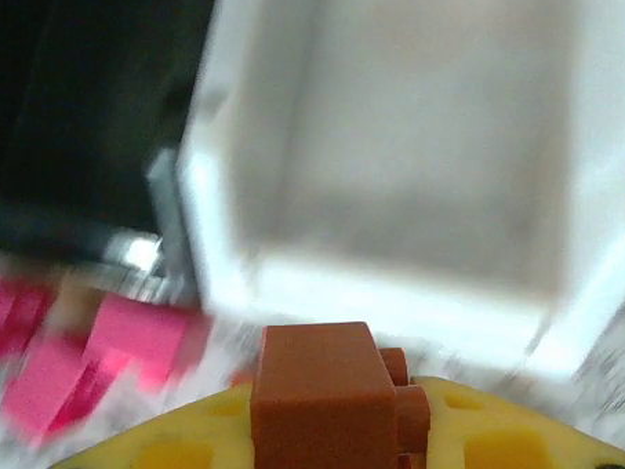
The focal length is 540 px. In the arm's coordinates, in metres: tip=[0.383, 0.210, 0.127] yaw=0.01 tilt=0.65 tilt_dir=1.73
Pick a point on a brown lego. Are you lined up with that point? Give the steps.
Brown lego: at (338, 435)
Spot straight below the gripper: (339, 408)
Gap right in the picture: about 0.003 m
Gap up in the picture: about 0.001 m
Picture right, in the arm's axes = (cos(yaw), sin(yaw)) = (cos(0.01), sin(0.01)) = (1.000, 0.010)
Picture up, in the arm's axes = (-sin(yaw), cos(yaw)) = (-0.010, 1.000)
Move = gap right * picture right + gap up * picture up = 0.003 * (1.000, 0.010) + 0.001 * (-0.010, 1.000) = (0.003, 0.001) m
Goal = tip + move = (0.383, 0.210) + (0.003, 0.001) = (0.386, 0.211) m
Length of the move = sqrt(0.003^2 + 0.001^2) = 0.003 m
Lined up (within 0.02 m)? 0.003 < 0.02, so yes
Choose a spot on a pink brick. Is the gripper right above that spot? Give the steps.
Pink brick: at (57, 391)
Spot straight below the gripper: (339, 408)
Gap right in the picture: about -0.106 m
Gap up in the picture: about -0.008 m, after correcting for the viewing angle (in raw pixels, the point is above the landing spot)
Picture right, in the arm's axes = (cos(yaw), sin(yaw)) = (cos(0.01), sin(0.01)) = (1.000, 0.010)
Picture up, in the arm's axes = (-sin(yaw), cos(yaw)) = (-0.010, 1.000)
Move = gap right * picture right + gap up * picture up = -0.106 * (1.000, 0.010) + (-0.008) * (-0.010, 1.000) = (-0.106, -0.009) m
Goal = tip + move = (0.383, 0.210) + (-0.106, -0.009) = (0.277, 0.201) m
Length of the move = sqrt((-0.106)^2 + (-0.009)^2) = 0.106 m
Lined up (within 0.02 m)? 0.106 >= 0.02, so no
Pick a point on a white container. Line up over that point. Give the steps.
White container: at (428, 155)
Spot straight below the gripper: (339, 408)
Gap right in the picture: about 0.025 m
Gap up in the picture: about 0.078 m
Picture right, in the arm's axes = (cos(yaw), sin(yaw)) = (cos(0.01), sin(0.01)) = (1.000, 0.010)
Picture up, in the arm's axes = (-sin(yaw), cos(yaw)) = (-0.010, 1.000)
Move = gap right * picture right + gap up * picture up = 0.025 * (1.000, 0.010) + 0.078 * (-0.010, 1.000) = (0.024, 0.078) m
Goal = tip + move = (0.383, 0.210) + (0.024, 0.078) = (0.407, 0.288) m
Length of the move = sqrt(0.024^2 + 0.078^2) = 0.082 m
Lined up before moving (within 0.02 m)? 0.082 >= 0.02, so no
